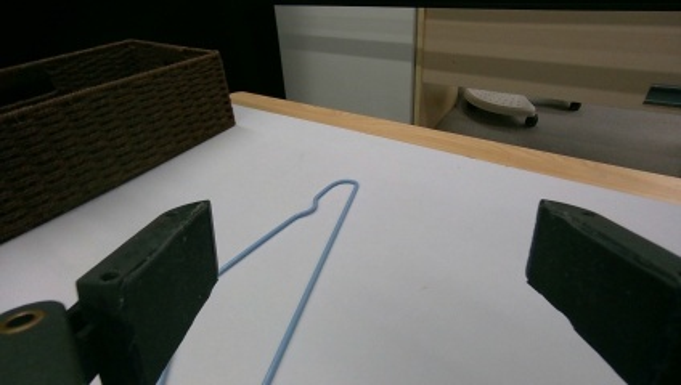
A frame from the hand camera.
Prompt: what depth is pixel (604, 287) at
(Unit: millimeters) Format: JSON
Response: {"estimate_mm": 72}

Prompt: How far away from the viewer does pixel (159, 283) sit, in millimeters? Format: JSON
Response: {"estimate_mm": 70}

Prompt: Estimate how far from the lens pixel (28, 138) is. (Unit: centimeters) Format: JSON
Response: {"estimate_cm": 36.6}

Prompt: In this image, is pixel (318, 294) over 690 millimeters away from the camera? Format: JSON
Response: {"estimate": false}

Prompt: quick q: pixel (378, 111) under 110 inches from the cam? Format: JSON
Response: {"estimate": true}

